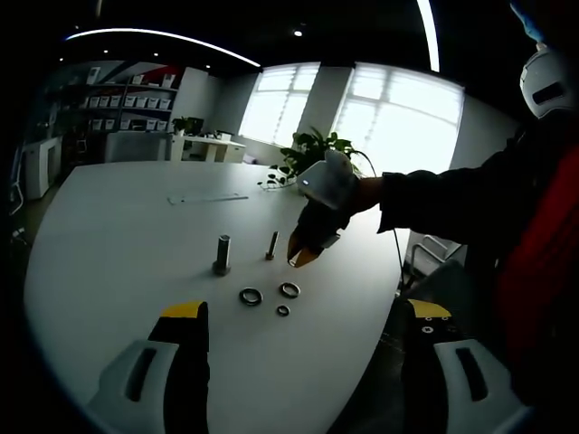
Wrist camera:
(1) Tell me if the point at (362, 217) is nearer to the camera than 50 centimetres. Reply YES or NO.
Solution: NO.
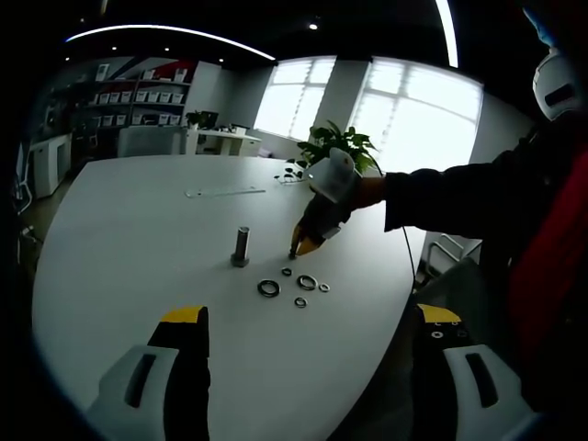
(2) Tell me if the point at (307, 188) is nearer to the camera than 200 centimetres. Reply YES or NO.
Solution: YES.
